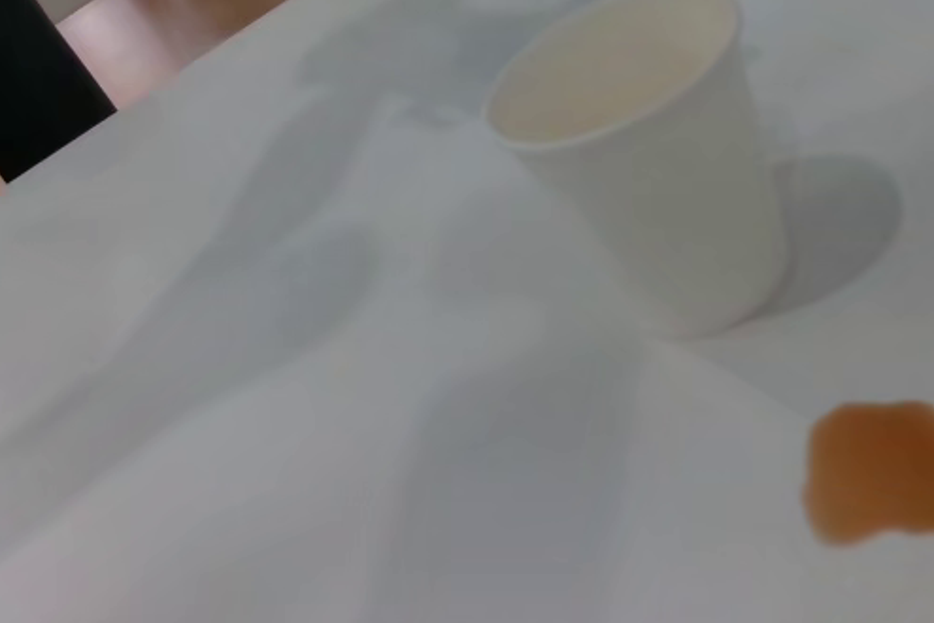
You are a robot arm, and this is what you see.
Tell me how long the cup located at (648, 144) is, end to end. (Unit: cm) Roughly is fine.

10 cm.

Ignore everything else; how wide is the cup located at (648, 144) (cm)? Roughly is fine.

6 cm.

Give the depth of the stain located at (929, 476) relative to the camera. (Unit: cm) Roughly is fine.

27 cm.

